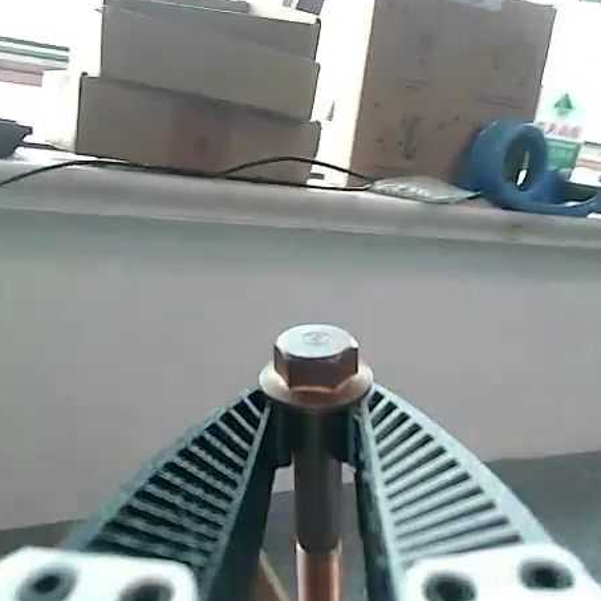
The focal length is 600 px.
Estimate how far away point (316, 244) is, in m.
0.47
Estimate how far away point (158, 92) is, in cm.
38.2
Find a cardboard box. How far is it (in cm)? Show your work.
Position in the image: (129, 121)
Opposite edges: (79, 113), (315, 150)
Size in the image = √((315 - 79)² + (150 - 113)²) = 239 px
Actual size ≈ 16.3 cm
Distance from the camera = focal length × actual size / size in the image = 600 × 16.3 / 239 = 40.9 cm
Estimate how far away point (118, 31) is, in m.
0.36
